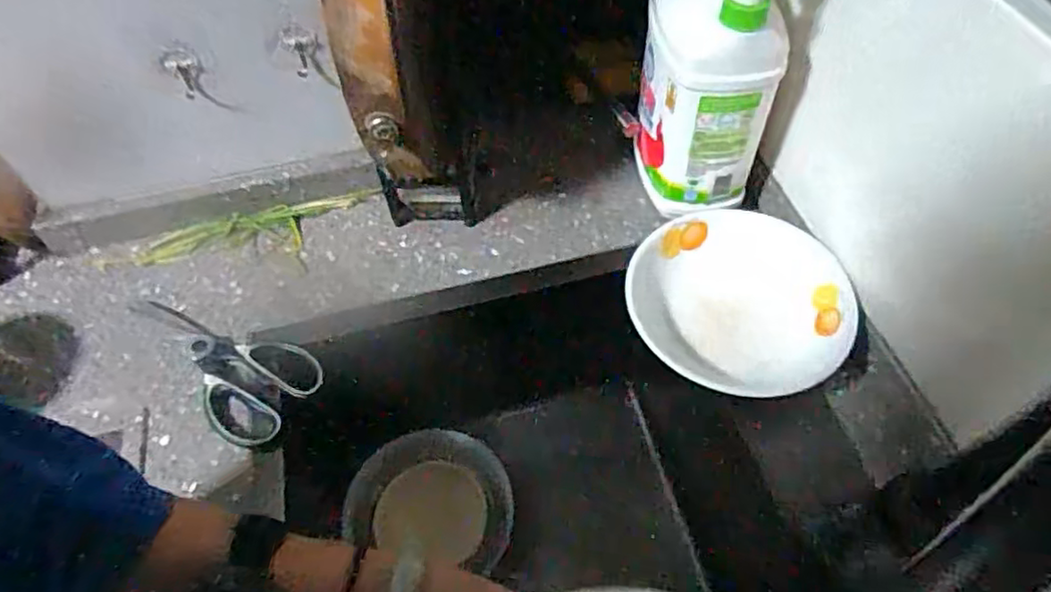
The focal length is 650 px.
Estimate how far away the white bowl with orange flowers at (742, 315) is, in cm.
53.8
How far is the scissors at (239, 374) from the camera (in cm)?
55.3
